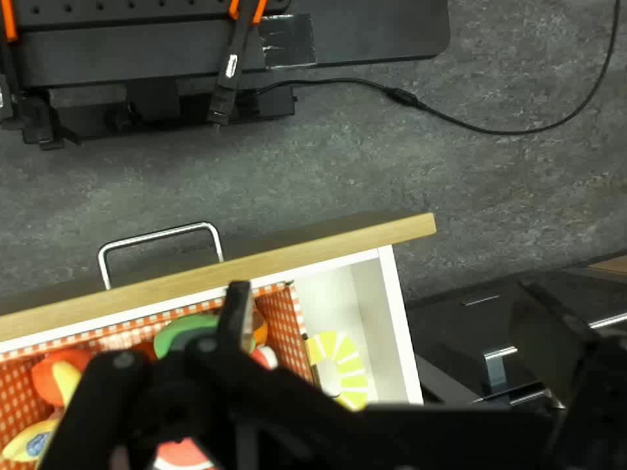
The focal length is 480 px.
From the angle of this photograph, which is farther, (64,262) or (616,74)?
(616,74)

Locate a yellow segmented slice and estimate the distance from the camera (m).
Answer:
(346, 368), 0.404 m

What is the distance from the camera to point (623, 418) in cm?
8.7

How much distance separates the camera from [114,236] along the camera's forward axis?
1.12 m

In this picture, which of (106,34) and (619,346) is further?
(106,34)

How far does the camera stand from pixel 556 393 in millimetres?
136

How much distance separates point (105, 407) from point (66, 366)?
356 millimetres

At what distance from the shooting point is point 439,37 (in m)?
0.50

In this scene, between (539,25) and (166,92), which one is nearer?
(166,92)

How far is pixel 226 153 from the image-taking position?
1.16m

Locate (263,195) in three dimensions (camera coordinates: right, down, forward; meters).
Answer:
(-0.125, -0.098, 1.185)

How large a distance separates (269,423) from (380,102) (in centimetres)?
122.2

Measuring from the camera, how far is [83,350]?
432 millimetres

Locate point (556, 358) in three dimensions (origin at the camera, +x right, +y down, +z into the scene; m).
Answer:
(0.067, 0.034, 0.136)

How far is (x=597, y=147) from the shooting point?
1.40 meters

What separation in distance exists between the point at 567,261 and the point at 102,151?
1.28 meters

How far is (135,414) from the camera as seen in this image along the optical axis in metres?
0.09

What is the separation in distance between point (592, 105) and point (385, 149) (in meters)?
0.62
